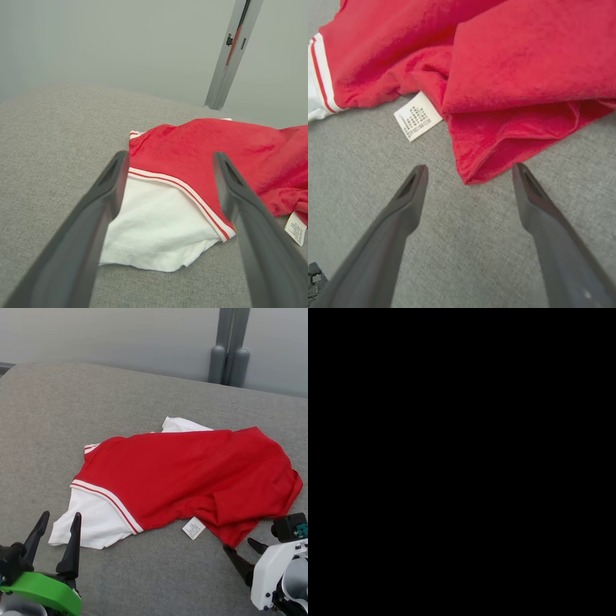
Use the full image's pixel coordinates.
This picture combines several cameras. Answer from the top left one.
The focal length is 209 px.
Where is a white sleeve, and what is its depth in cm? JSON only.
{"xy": [156, 223], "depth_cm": 20.2}
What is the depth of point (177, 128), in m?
0.319
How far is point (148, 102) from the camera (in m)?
0.461
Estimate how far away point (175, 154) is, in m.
0.286
